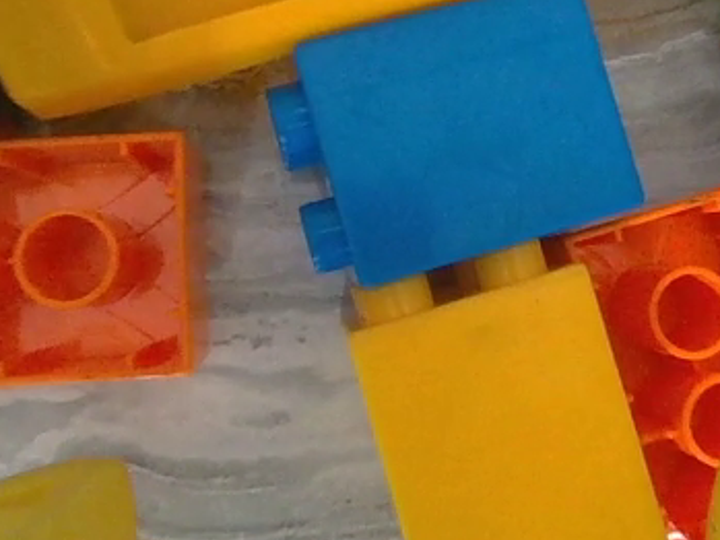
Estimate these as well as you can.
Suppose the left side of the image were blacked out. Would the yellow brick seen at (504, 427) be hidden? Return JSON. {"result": "no"}
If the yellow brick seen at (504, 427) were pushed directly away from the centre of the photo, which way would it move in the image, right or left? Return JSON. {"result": "right"}
